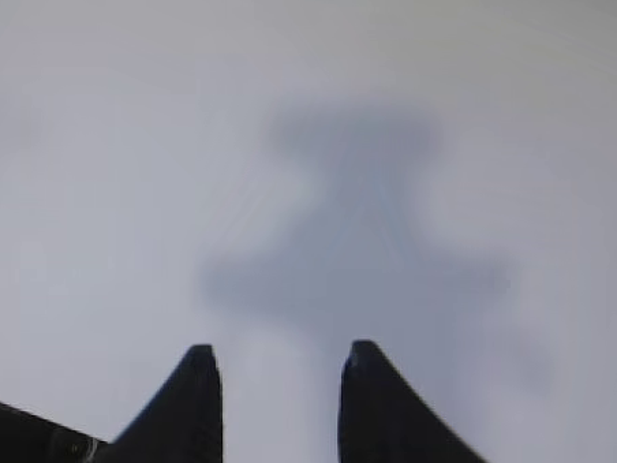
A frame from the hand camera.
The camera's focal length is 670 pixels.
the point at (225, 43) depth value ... 16.0 in
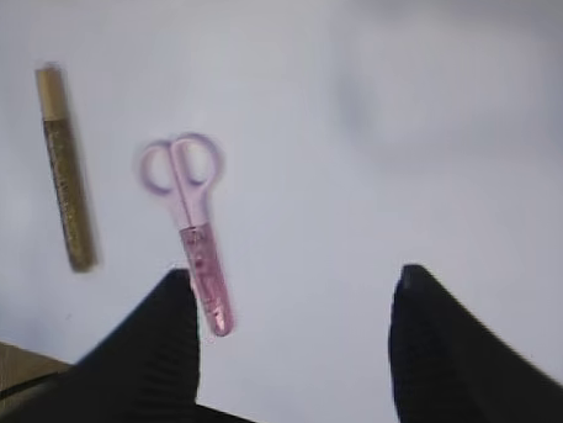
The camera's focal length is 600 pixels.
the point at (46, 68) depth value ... 14.8 in
